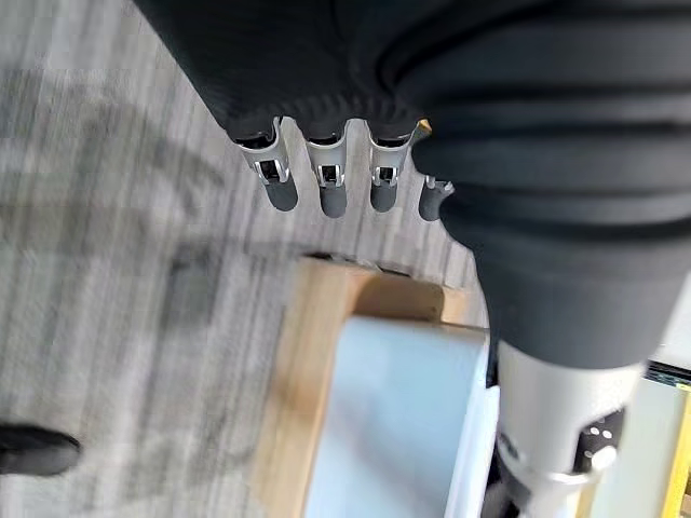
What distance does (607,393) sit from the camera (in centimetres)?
6.1

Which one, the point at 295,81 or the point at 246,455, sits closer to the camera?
the point at 295,81

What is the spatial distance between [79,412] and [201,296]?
0.238 m

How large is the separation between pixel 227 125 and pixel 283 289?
0.564 metres

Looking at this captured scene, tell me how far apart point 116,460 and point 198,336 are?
226mm

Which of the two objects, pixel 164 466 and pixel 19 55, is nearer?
pixel 19 55

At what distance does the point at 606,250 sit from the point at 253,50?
7.5 centimetres

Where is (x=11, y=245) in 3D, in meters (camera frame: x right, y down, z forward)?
(-0.444, -0.043, 0.436)

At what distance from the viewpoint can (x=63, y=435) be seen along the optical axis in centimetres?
49.6

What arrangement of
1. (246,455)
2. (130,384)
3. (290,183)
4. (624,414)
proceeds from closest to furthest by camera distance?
(624,414) < (290,183) < (130,384) < (246,455)

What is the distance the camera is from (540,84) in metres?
0.046

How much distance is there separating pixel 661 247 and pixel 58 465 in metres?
0.699

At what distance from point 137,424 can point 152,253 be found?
0.921 ft

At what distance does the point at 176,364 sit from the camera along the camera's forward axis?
57.1cm

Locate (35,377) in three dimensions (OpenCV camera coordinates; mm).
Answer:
(-443, 138, 469)

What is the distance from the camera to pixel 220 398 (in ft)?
2.009

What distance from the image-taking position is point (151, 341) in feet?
1.793

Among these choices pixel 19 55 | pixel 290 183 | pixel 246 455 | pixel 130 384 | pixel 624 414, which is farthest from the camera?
pixel 246 455

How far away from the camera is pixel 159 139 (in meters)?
0.524

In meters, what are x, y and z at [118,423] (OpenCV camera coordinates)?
(-0.372, 0.230, 0.537)

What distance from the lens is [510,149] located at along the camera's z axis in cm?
5.1

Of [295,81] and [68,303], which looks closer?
[295,81]

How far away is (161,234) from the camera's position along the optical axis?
53.8cm
